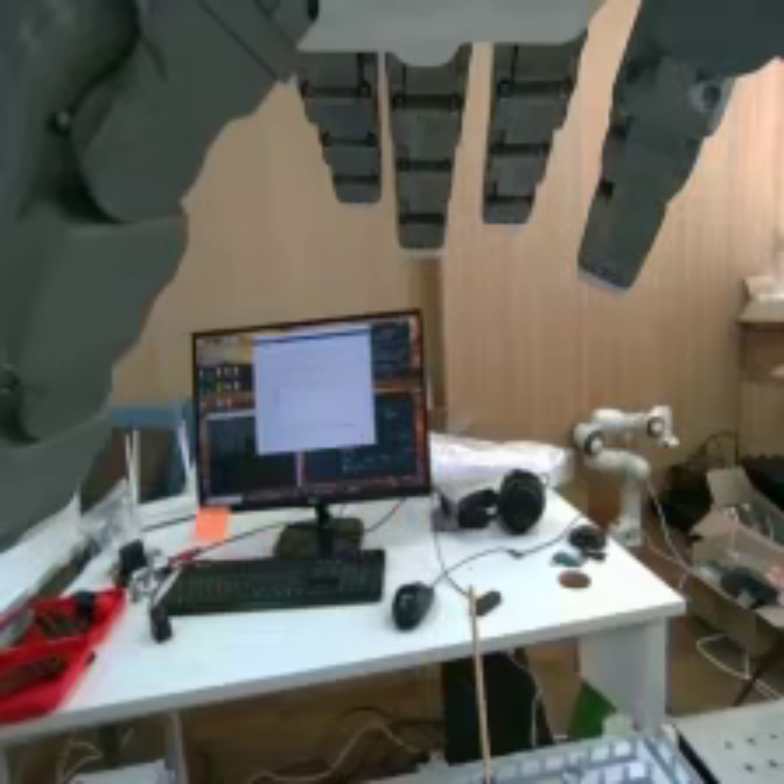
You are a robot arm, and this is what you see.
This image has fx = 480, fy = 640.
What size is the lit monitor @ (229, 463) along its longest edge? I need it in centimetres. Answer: 52.1
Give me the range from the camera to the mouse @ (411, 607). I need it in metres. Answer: 0.811
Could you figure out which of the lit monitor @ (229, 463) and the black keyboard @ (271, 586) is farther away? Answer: lit monitor
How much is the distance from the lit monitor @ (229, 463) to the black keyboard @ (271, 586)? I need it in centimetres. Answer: 26.4
